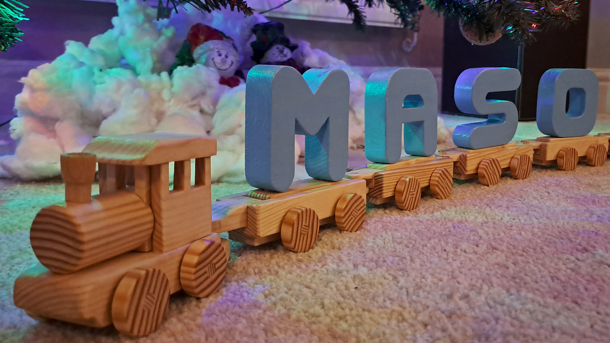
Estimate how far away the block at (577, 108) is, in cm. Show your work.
Opposite edges: (567, 68), (567, 137)
Physical span ~ 8.9 cm
Span in the image = 137 - 68 = 69 px
Focal length ~ 520 px
Distance from the camera = focal length * physical span / span in the image = 520 * 8.9 / 69 = 67.1 cm
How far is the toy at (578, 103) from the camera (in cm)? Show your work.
Opposite edges: (567, 68), (567, 137)
Physical span ~ 9.0 cm
Span in the image = 137 - 68 = 69 px
Distance from the camera = focal length * physical span / span in the image = 520 * 9.0 / 69 = 67.8 cm
